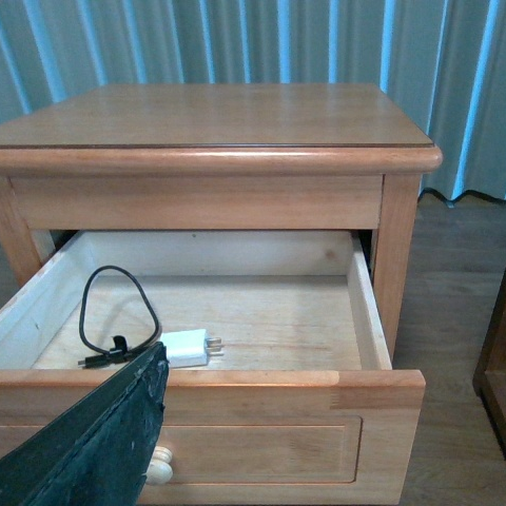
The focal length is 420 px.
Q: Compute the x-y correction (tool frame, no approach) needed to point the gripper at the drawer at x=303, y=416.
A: 0.2 inches to the left and 6.6 inches down
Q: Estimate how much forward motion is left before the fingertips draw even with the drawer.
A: approximately 4.6 inches
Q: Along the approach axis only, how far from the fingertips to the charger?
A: approximately 9.5 inches
